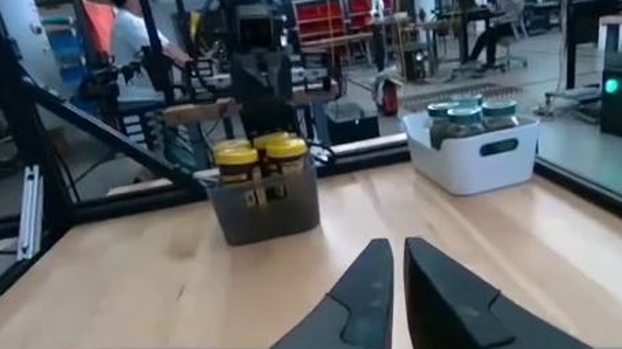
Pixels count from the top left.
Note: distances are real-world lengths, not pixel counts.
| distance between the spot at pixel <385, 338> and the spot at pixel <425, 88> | 459.5 centimetres |
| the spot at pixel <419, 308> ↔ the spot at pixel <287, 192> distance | 45.9 centimetres |
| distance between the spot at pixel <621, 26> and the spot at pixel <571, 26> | 45.2 centimetres |
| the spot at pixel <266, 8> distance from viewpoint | 57.0 centimetres |
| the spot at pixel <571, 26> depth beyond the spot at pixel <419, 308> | 353.4 centimetres |
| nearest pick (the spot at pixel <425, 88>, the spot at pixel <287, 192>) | the spot at pixel <287, 192> |
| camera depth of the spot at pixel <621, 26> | 321.2 centimetres |
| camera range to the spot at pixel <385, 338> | 6.2 centimetres |
